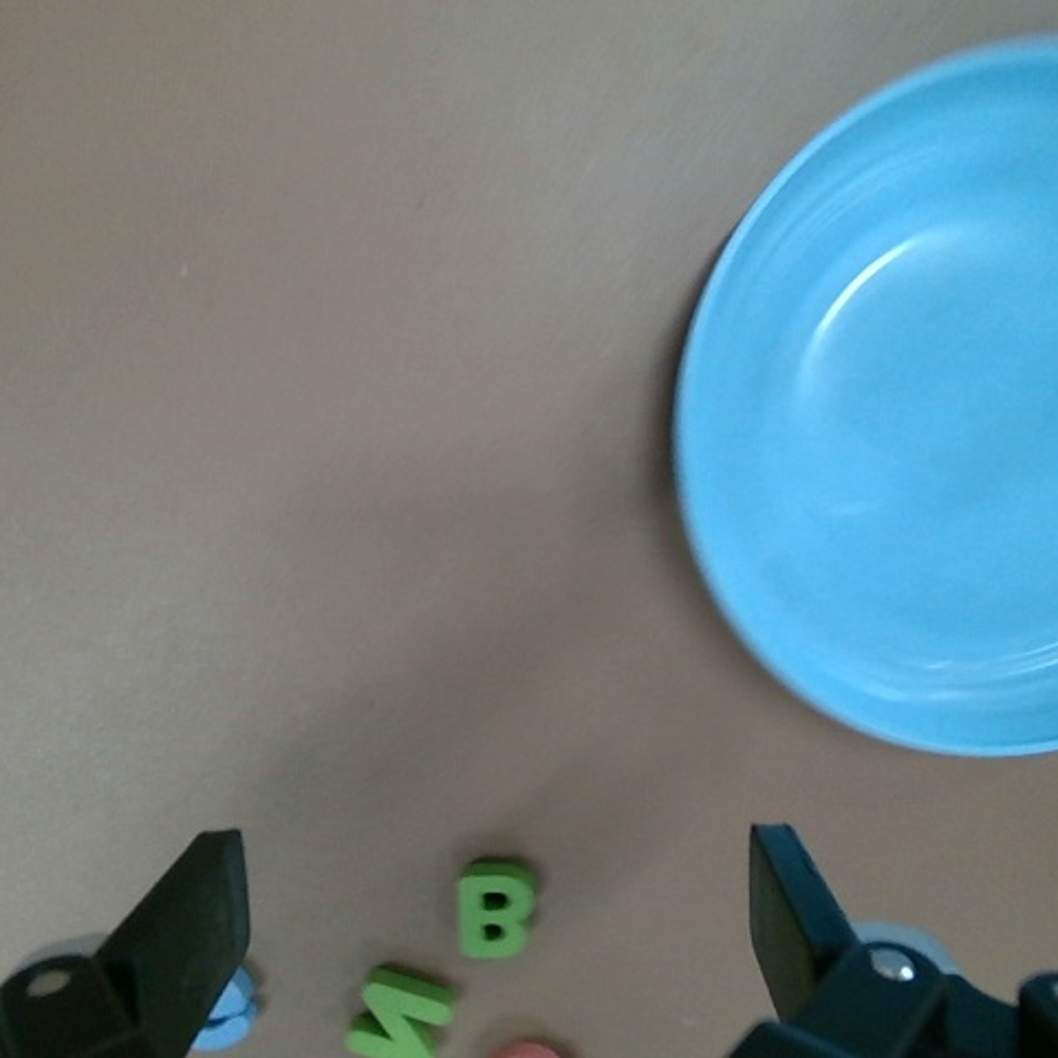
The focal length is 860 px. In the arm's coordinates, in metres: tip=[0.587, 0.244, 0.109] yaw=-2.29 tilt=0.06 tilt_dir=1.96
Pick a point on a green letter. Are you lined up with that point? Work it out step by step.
Green letter: pixel (497, 891)
Going straight down, the gripper lands at: (527, 654)
Error right in the picture ≈ -0.011 m
Error up in the picture ≈ -0.081 m
Picture right, in the arm's axes = (cos(yaw), sin(yaw)) = (cos(-2.29), sin(-2.29)) = (-0.659, -0.752)
Picture up, in the arm's axes = (-sin(yaw), cos(yaw)) = (0.752, -0.659)
Move = error right × picture right + error up × picture up = -0.011 × (-0.659, -0.752) + (-0.081) × (0.752, -0.659) = (-0.054, 0.062) m
Goal = tip + move = (0.587, 0.244) + (-0.054, 0.062) = (0.533, 0.306) m
Length of the move = √((-0.054)² + 0.062²) = 0.082 m
Lined up (within 0.02 m)? 0.082 ≥ 0.02, so no
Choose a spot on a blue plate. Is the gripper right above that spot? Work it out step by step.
Blue plate: pixel (968, 391)
Going straight down, the gripper lands at: (527, 654)
Error right in the picture ≈ 0.135 m
Error up in the picture ≈ 0.082 m
Picture right, in the arm's axes = (cos(yaw), sin(yaw)) = (cos(-2.29), sin(-2.29)) = (-0.659, -0.752)
Picture up, in the arm's axes = (-sin(yaw), cos(yaw)) = (0.752, -0.659)
Move = error right × picture right + error up × picture up = 0.135 × (-0.659, -0.752) + 0.082 × (0.752, -0.659) = (-0.027, -0.156) m
Goal = tip + move = (0.587, 0.244) + (-0.027, -0.156) = (0.560, 0.088) m
Length of the move = √((-0.027)² + (-0.156)²) = 0.158 m
Lined up (within 0.02 m)? 0.158 ≥ 0.02, so no
